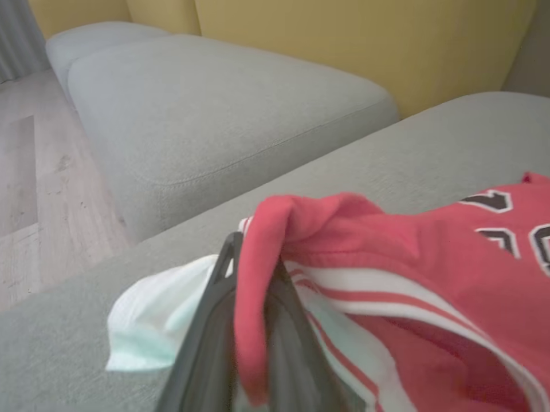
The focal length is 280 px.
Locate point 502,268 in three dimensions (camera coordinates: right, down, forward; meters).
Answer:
(0.105, 0.029, 0.134)

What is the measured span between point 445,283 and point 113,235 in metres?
0.85

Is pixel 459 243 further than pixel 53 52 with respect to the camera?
No

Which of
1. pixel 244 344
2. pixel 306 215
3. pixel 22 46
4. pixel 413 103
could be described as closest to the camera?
pixel 244 344

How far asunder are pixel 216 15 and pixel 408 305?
1305 mm

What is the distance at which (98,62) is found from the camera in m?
0.87

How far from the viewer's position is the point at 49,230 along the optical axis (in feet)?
2.62

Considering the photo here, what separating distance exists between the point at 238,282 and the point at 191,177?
1.131 feet

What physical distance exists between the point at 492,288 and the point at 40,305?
29.8 cm

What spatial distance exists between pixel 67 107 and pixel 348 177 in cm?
197.3

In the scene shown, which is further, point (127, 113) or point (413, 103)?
point (413, 103)

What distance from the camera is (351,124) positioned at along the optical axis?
530mm

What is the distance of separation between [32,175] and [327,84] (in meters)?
1.20

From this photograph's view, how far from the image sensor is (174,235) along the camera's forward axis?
0.862 ft

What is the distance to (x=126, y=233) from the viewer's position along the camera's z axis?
77.8cm

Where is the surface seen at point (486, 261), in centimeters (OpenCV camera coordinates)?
(9.7, 2.6, 13.4)

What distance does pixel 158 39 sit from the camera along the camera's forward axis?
1041 mm

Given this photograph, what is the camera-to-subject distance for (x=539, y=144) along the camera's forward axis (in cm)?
33.3

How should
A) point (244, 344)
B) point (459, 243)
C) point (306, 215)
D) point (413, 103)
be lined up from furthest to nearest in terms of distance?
1. point (413, 103)
2. point (459, 243)
3. point (306, 215)
4. point (244, 344)

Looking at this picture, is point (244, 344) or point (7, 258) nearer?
point (244, 344)

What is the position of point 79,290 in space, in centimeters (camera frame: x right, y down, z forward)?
(-15.9, 6.9, 20.9)

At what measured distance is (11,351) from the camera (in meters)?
0.17

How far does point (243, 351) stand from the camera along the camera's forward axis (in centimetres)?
6.7
